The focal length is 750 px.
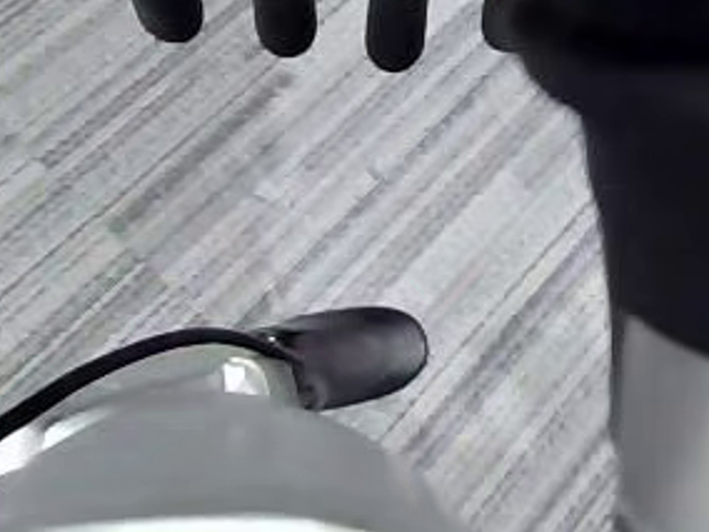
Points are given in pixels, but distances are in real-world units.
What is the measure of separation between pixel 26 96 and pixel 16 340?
0.175m

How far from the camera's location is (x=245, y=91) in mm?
570

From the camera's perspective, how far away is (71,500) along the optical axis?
0.769 feet

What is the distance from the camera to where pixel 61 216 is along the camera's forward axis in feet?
1.775

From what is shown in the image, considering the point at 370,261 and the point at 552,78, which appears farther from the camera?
the point at 370,261

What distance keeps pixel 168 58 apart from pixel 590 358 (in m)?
0.391

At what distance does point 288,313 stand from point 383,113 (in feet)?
0.557

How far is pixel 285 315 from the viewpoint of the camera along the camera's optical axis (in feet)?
1.806

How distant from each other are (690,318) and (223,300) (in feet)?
1.630

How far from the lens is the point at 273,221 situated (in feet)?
1.832

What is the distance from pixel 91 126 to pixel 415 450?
13.02 inches

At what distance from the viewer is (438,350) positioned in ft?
1.835

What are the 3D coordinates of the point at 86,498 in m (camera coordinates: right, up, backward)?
(-0.081, -0.069, -0.241)

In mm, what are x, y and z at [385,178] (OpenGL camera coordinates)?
(24, 67, -572)

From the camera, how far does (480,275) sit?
57.0 centimetres

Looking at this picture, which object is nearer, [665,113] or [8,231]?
[665,113]

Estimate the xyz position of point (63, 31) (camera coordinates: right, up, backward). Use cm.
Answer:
(-21.9, 17.7, -55.9)

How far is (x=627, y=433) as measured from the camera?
78mm

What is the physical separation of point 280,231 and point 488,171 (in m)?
0.168

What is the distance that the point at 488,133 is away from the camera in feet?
1.926
